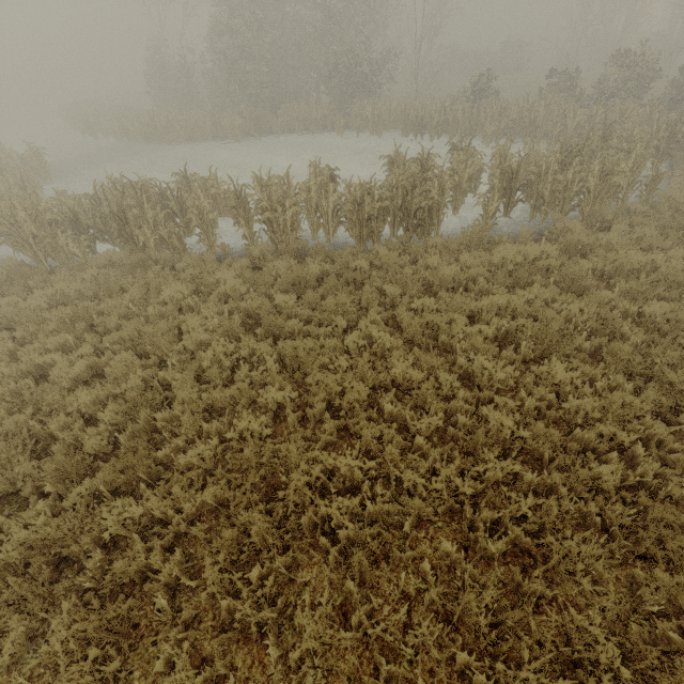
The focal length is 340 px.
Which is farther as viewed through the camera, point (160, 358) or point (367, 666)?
point (160, 358)

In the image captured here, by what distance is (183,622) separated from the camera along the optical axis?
3645 mm

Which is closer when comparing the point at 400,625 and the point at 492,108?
the point at 400,625

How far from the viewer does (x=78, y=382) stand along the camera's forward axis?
21.5ft

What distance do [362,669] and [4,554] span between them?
4.23 metres

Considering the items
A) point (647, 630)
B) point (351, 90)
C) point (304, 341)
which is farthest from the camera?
point (351, 90)

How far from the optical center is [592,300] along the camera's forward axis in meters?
6.70

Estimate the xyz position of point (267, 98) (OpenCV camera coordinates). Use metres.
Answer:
(-5.30, -17.36, 24.42)

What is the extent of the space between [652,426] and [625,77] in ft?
78.0

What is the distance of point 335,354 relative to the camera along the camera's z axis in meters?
6.53

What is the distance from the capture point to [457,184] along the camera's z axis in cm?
1095

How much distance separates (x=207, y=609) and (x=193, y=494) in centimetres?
127

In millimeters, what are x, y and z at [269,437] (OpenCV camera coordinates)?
(-1140, 1511, 5402)

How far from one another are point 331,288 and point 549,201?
7.33 meters

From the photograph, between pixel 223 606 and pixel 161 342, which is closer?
pixel 223 606

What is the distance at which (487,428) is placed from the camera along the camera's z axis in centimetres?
496

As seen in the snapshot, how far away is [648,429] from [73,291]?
11609 millimetres

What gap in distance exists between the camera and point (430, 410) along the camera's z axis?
202 inches

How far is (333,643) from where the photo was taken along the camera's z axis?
11.5ft

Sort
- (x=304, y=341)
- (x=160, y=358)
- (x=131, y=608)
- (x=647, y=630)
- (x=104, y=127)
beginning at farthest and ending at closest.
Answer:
(x=104, y=127), (x=160, y=358), (x=304, y=341), (x=131, y=608), (x=647, y=630)

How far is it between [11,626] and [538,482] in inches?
239

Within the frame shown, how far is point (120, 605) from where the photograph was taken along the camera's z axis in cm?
349
